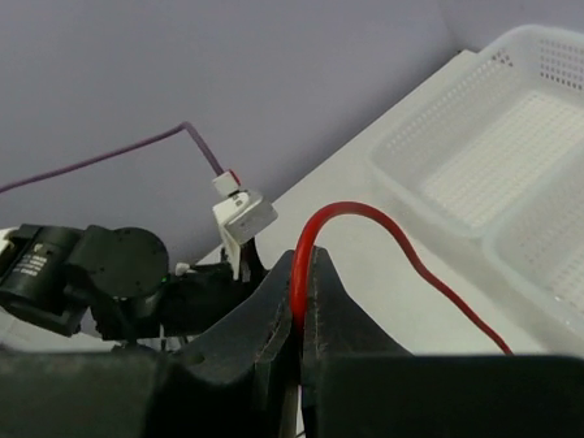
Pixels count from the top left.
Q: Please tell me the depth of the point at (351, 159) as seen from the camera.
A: About 927 mm
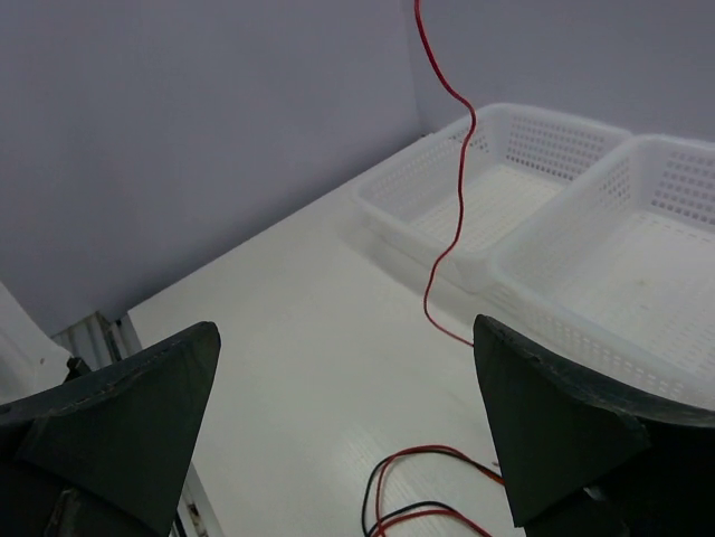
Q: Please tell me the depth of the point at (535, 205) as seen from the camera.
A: About 688 mm
